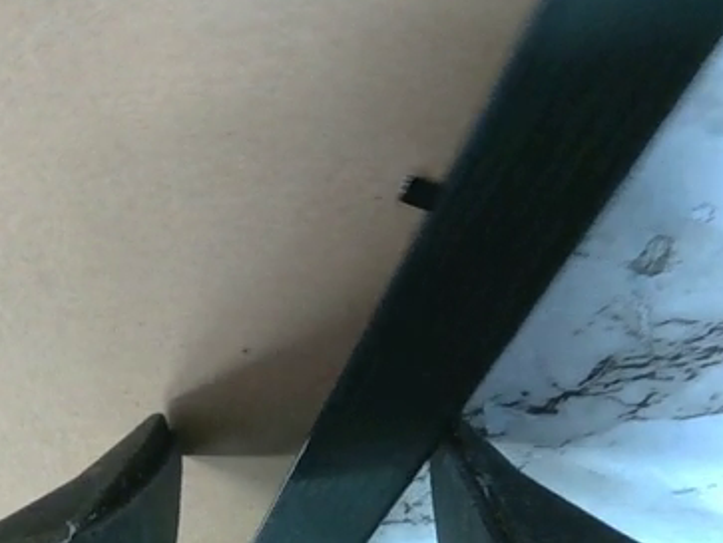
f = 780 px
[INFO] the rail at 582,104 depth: 11.0 centimetres
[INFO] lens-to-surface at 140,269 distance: 15.0 centimetres
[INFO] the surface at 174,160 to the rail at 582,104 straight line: 6.8 centimetres
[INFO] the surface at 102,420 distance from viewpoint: 17.5 centimetres
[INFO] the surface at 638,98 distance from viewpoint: 10.8 centimetres
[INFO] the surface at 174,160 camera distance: 13.5 centimetres
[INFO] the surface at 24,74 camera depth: 13.5 centimetres
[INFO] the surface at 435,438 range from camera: 14.9 centimetres
